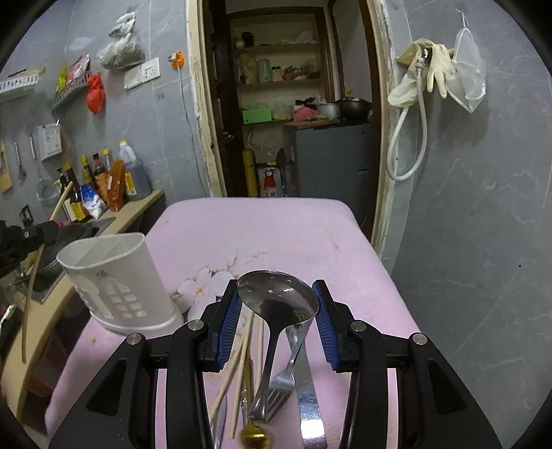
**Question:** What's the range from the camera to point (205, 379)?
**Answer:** 7.2 inches

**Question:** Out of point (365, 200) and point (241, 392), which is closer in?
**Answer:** Point (241, 392)

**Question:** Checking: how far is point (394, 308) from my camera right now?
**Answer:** 9.0 inches

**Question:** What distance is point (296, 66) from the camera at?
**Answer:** 61.2 inches

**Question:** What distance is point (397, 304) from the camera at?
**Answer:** 9.2 inches

